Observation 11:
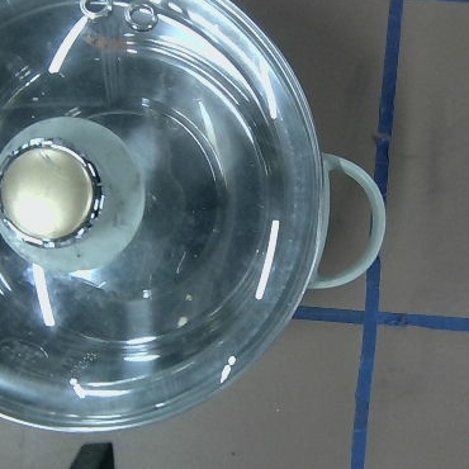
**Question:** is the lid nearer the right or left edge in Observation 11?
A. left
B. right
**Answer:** A. left

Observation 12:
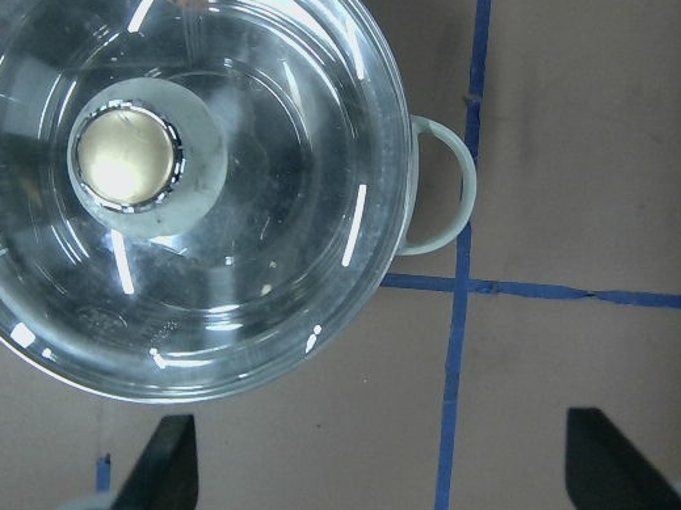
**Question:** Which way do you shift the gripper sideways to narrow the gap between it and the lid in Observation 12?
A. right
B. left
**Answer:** B. left

